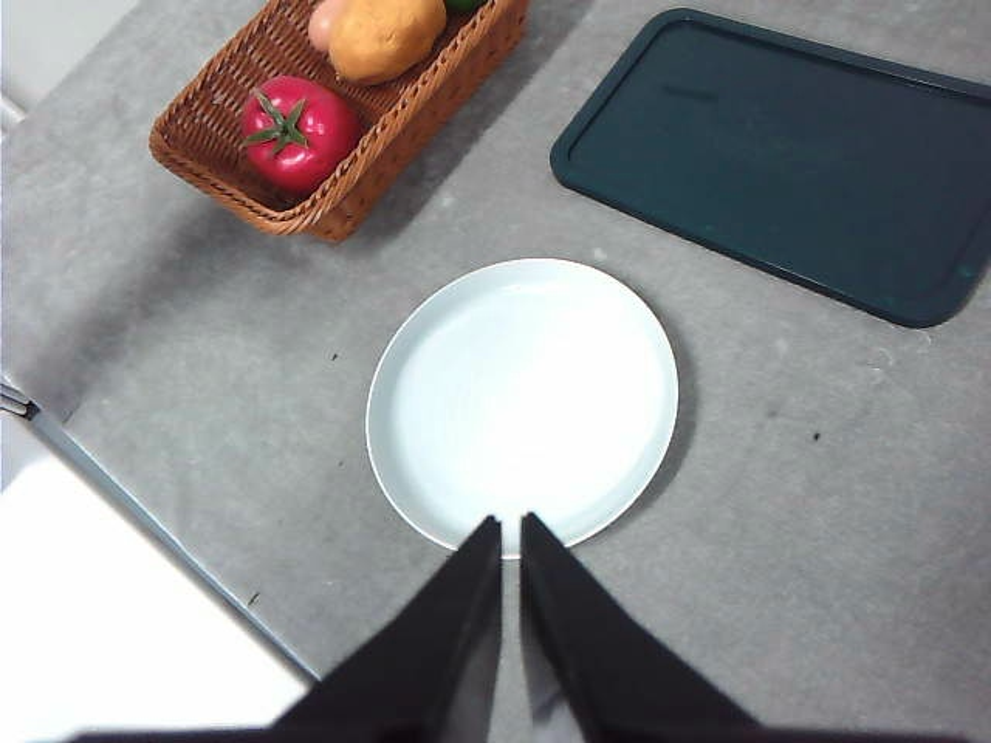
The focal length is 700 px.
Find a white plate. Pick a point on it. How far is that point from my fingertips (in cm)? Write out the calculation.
Where the fingertips would meet: pixel (513, 536), depth ≈ 12.3 cm
White plate: pixel (524, 393), depth ≈ 41.8 cm
Ahead = object depth - fingertip depth = 41.8 - 12.3 = 29.5 cm
Right of the fingertips ≈ 0.9 cm
Down from the fingertips ≈ -1.5 cm
Straight-line distance = sqrt(ahead^2 + right^2 + down^2) = sqrt(29.5^2 + 0.9^2 + (-1.5)^2) = 29.6 cm
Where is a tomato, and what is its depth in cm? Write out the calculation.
Position in the image: (301, 127)
Edge pixels: (259, 170), (327, 92)
Size in the image = sqrt((327 - 259)^2 + (170 - 92)^2) = 103 px
Physical size ≈ 7.4 cm
Distance from the camera = focal length * physical size / size in the image = 700 * 7.4 / 103 = 50.3 cm
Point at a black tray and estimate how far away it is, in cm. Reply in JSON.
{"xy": [827, 166], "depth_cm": 42.4}
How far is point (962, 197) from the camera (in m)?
0.39
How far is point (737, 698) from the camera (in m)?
0.33
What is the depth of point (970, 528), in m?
0.33
